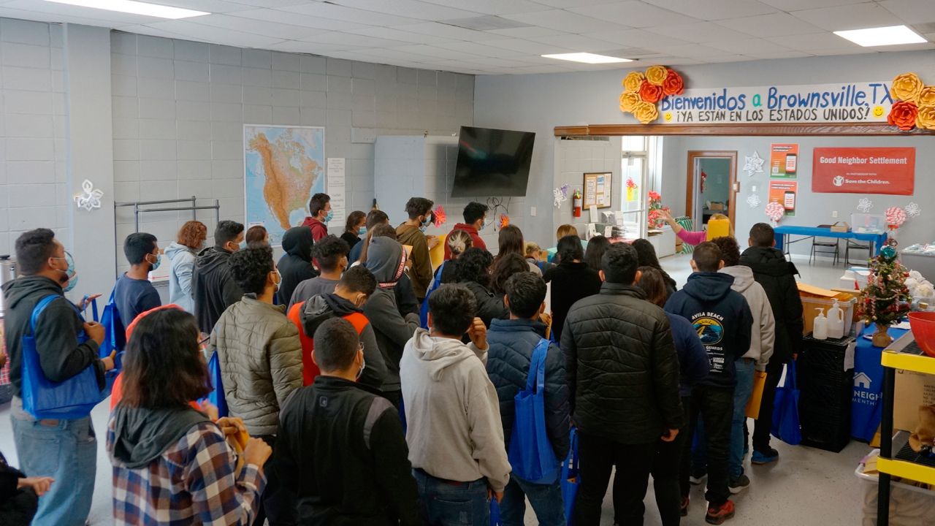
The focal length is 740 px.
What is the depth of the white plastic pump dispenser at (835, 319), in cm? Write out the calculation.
Edges: (835, 300), (836, 338)
True span ≈ 26.3 cm
Apparent span = √((836 − 835)² + (338 − 300)²) = 38 px
Distance = focal length × true span ÷ apparent span = 740 × 26.3 ÷ 38 = 512.2 cm
